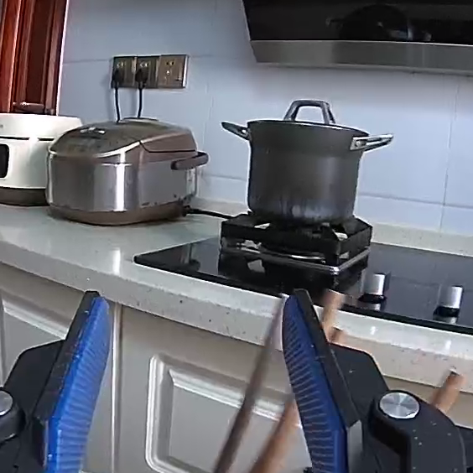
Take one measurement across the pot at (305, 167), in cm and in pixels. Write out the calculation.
Physical size ≈ 25.0 cm
Edge pixels: (248, 181), (392, 140)
Size in pixels = √((392 - 248)² + (181 - 140)²) = 150 px
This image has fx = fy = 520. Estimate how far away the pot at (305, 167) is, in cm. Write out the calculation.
Distance from the camera = focal length × physical size / size in pixels = 520 × 25.0 / 150 = 86.7 cm
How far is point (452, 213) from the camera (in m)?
0.983
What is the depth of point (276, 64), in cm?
119.1
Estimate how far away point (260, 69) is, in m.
1.213
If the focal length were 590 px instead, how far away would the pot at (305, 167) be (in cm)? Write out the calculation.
Distance from the camera = focal length × physical size / size in pixels = 590 × 25.0 / 150 = 98.3 cm
